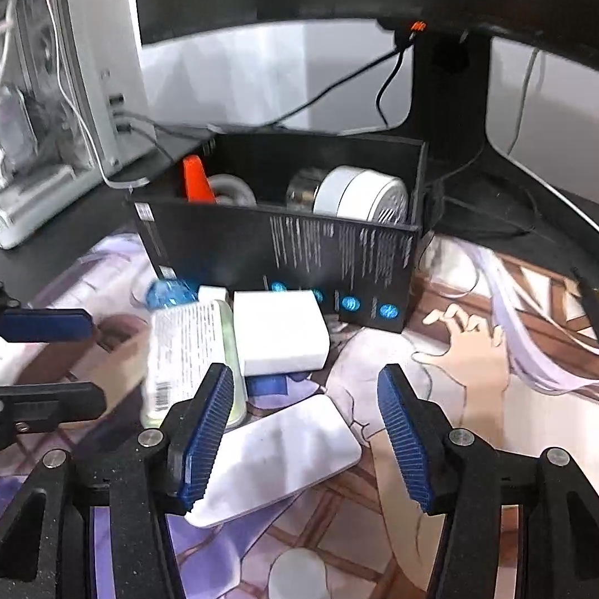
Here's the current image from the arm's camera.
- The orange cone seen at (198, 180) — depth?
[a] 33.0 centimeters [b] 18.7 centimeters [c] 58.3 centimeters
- b
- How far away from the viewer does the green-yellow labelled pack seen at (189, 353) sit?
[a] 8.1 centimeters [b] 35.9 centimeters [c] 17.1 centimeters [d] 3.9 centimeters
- c
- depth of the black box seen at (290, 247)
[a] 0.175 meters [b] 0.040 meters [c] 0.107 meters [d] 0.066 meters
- a
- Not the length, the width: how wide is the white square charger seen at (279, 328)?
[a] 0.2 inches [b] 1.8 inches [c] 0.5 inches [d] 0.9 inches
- b
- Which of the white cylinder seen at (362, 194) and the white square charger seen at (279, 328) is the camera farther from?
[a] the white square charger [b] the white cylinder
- b
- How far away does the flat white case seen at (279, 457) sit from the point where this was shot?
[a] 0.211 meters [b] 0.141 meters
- b
